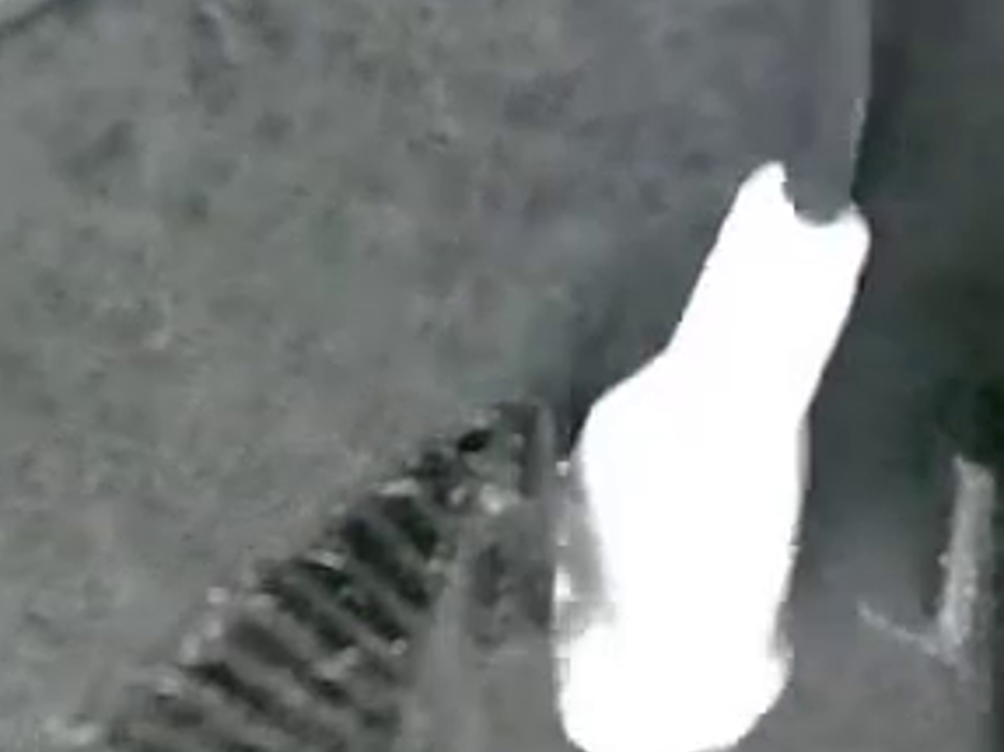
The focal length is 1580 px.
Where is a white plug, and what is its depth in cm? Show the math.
Pixel: (694, 449)
Opposite edges: (574, 459), (797, 501)
Size in the image = sqrt((797 - 574)^2 + (501 - 459)^2) = 227 px
True size: about 1.7 cm
Distance = focal length * true size / size in the image = 1580 * 1.7 / 227 = 11.8 cm
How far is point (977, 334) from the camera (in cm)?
11.4
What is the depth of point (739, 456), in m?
0.11
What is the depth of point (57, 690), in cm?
15.7
